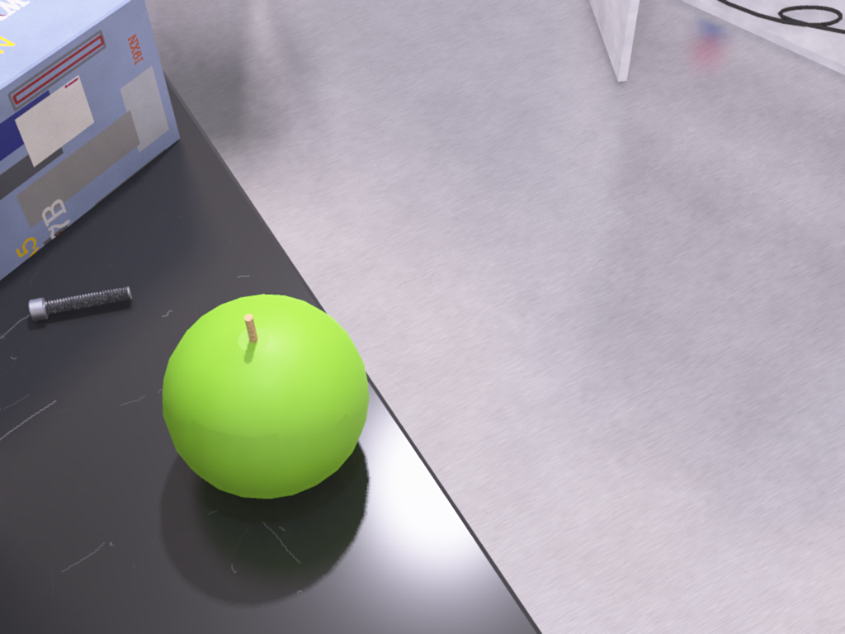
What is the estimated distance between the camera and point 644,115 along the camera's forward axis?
1.702 metres

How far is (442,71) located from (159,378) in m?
1.461

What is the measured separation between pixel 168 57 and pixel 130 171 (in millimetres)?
1452

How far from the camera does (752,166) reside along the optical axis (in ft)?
5.347

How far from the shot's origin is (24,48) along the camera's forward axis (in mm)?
380

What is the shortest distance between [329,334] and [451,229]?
1.246 metres

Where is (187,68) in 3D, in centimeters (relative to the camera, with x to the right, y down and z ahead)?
(-38.0, -40.3, 179.5)

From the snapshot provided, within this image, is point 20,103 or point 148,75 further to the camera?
point 148,75

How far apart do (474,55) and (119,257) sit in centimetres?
145.4

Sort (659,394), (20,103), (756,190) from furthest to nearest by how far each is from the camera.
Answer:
(756,190) > (659,394) > (20,103)

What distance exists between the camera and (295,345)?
1.045 ft

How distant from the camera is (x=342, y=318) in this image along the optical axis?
1470mm

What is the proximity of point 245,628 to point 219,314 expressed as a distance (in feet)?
0.304

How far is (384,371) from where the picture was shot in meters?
1.415

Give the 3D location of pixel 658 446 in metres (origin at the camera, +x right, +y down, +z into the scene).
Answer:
(0.285, 0.156, 1.339)

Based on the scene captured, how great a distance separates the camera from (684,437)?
134.5cm

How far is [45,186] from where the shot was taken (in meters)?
0.406

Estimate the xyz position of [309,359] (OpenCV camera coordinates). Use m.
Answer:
(-0.033, 0.012, 0.318)

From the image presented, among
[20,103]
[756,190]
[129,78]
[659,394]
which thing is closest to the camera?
[20,103]

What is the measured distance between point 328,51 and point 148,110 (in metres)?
1.427

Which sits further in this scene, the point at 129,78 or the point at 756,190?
the point at 756,190

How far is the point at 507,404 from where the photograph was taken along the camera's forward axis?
4.530 ft
